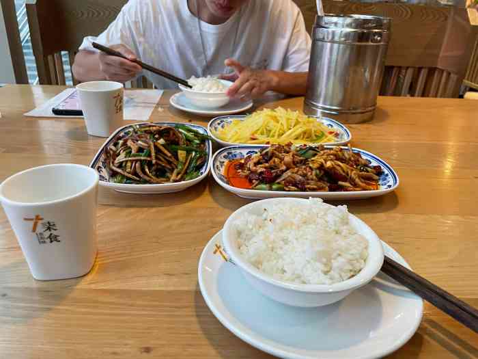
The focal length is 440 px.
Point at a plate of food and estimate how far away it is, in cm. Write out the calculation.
Pixel: (302, 171)
Edge pixels: (212, 167), (397, 176)
Span in pixels = √((397 − 212)² + (176 − 167)²) = 185 px
True span ≈ 21.9 cm
Distance = focal length × true span ÷ span in pixels = 440 × 21.9 ÷ 185 = 52.1 cm
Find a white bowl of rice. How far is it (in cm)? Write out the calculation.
Pixel: (302, 249)
Edge pixels: (222, 234), (381, 264)
Span in pixels = √((381 − 222)² + (264 − 234)²) = 162 px
True span ≈ 12.5 cm
Distance = focal length × true span ÷ span in pixels = 440 × 12.5 ÷ 162 = 34.0 cm
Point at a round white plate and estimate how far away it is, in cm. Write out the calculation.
Pixel: (311, 327)
Edge pixels: (204, 299), (415, 329)
Span in pixels = √((415 − 204)² + (329 − 299)²) = 213 px
True span ≈ 15.9 cm
Distance = focal length × true span ÷ span in pixels = 440 × 15.9 ÷ 213 = 32.8 cm
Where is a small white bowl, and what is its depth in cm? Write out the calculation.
Pixel: (302, 290)
Edge pixels: (225, 249), (373, 277)
Span in pixels = √((373 − 225)² + (277 − 249)²) = 151 px
True span ≈ 10.8 cm
Distance = focal length × true span ÷ span in pixels = 440 × 10.8 ÷ 151 = 31.5 cm
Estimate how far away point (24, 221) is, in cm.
33.5
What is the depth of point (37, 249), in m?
0.35
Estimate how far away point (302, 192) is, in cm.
47.6
